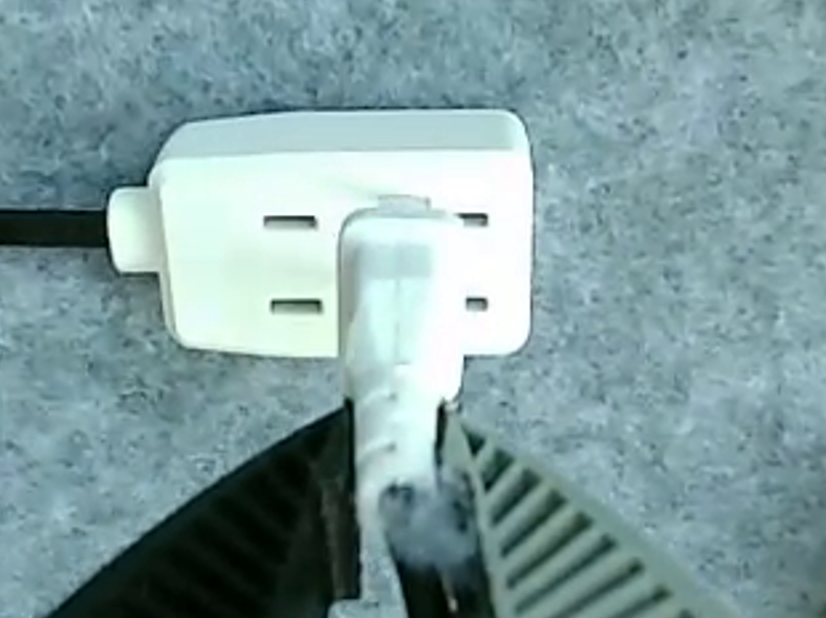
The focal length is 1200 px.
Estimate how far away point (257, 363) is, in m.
0.184
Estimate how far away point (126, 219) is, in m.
0.160
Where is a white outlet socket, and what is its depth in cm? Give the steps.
Location: (233, 235)
Endpoints: (319, 114), (323, 359)
Size in the image = √((323 − 319)² + (359 − 114)²) = 245 px
Real size ≈ 3.3 cm
Distance from the camera = focal length × real size / size in the image = 1200 × 3.3 / 245 = 16.2 cm
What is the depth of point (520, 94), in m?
0.167
